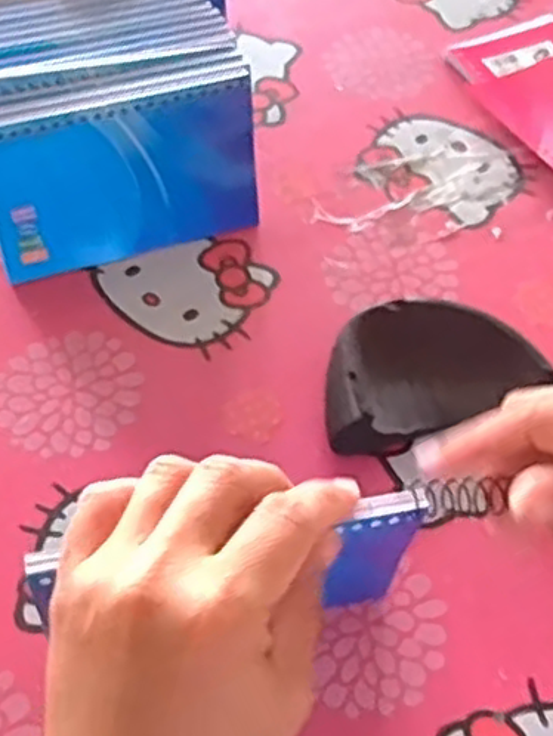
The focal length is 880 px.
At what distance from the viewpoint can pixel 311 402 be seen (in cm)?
40.1

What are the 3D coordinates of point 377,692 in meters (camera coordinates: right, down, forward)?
(0.037, 0.121, 0.346)

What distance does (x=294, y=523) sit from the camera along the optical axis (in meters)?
0.253

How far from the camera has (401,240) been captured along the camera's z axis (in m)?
0.464

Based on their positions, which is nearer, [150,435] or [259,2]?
[150,435]

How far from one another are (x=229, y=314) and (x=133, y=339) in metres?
0.048

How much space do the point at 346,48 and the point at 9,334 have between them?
0.282 meters

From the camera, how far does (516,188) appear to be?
49.1cm

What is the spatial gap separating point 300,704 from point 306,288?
0.229m

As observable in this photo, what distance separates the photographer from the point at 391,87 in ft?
1.728

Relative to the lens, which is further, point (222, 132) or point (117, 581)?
point (222, 132)

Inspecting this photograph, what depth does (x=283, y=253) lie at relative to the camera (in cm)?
45.1

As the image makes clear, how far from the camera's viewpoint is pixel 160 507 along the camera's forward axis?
0.851 ft

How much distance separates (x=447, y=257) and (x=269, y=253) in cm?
9.1

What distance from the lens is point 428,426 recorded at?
393 millimetres

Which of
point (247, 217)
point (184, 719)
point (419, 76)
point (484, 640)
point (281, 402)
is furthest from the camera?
point (419, 76)

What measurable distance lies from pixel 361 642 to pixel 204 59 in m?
0.269

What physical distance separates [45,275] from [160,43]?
12.6cm

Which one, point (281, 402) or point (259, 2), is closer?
point (281, 402)

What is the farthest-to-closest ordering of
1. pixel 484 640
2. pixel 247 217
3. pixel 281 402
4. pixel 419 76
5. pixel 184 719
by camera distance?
pixel 419 76, pixel 247 217, pixel 281 402, pixel 484 640, pixel 184 719

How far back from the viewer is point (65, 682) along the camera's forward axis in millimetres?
245

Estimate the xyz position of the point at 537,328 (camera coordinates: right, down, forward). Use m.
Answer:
(0.125, -0.020, 0.442)

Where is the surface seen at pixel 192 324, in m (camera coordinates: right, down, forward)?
(-0.041, -0.021, 0.422)
